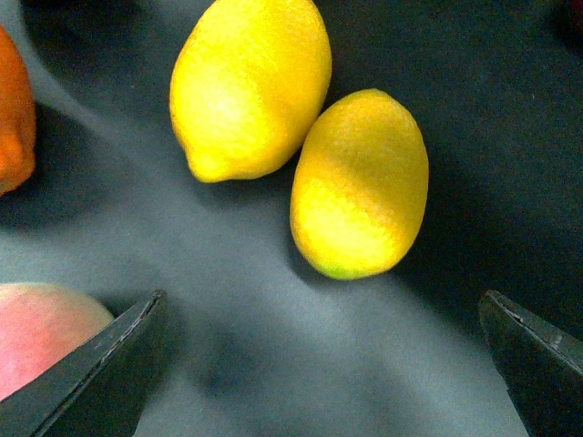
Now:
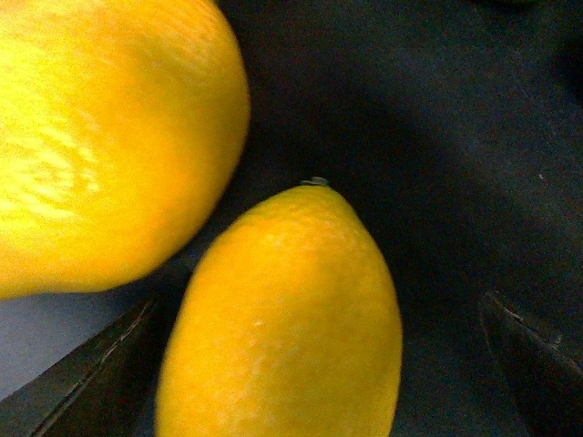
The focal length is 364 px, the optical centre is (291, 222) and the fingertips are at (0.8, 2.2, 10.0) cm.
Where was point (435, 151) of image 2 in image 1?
[449, 78]
